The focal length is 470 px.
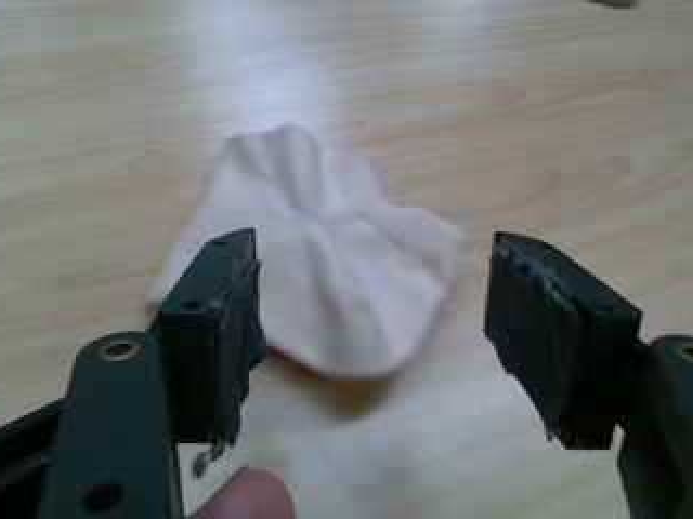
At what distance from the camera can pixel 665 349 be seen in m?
0.07

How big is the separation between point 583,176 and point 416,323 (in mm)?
134

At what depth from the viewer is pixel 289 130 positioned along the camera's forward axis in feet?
0.57

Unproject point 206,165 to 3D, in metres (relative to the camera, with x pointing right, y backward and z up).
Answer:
(-0.061, -0.202, 0.041)

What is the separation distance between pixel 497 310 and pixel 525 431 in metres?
0.06

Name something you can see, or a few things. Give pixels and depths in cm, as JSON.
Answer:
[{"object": "crumpled sock", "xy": [328, 260], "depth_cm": 14.8}]

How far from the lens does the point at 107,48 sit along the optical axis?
25.1cm

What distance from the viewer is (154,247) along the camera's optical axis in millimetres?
172

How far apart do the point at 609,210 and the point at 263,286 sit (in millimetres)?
159

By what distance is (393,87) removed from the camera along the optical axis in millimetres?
253

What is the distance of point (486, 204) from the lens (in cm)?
20.5

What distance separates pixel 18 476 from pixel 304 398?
0.09 metres

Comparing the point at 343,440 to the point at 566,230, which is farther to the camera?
the point at 566,230

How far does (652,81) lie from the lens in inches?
11.26

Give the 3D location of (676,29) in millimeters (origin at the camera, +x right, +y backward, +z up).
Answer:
(230, -335, 161)

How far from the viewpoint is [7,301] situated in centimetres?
15.2

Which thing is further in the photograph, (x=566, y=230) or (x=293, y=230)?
(x=566, y=230)

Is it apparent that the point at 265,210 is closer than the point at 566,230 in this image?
Yes
